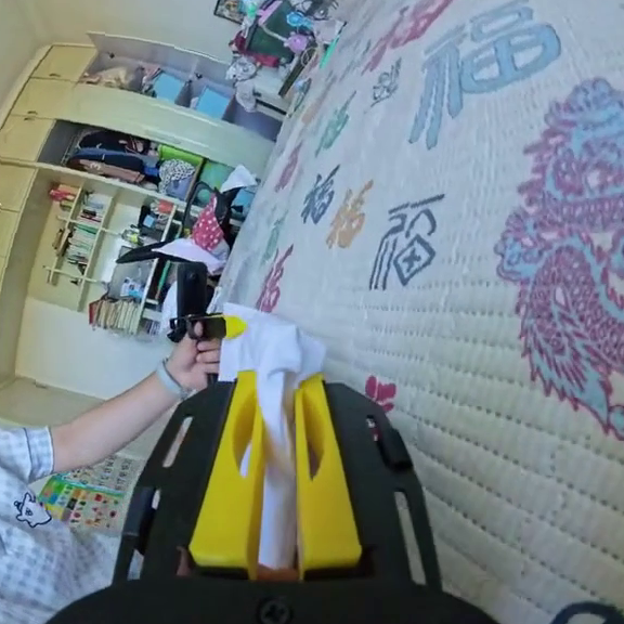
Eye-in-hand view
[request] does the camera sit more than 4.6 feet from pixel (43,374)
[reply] yep
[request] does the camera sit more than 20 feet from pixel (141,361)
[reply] nope
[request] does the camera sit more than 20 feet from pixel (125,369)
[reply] nope
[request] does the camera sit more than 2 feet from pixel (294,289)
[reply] nope
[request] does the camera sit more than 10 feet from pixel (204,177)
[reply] nope
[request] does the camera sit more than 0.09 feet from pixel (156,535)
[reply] yep
